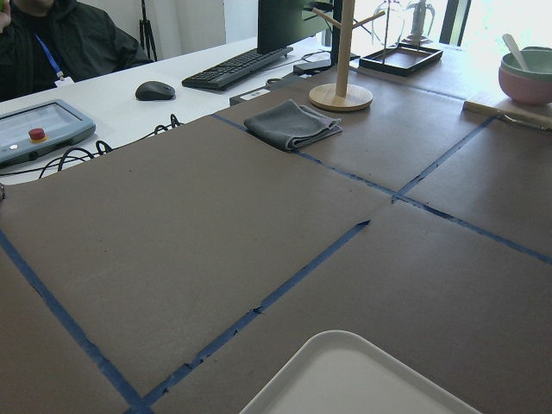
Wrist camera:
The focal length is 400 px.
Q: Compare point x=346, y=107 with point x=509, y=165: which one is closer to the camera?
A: Point x=509, y=165
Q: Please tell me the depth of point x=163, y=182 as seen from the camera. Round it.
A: 0.57 m
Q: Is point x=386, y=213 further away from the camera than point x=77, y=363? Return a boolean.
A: True
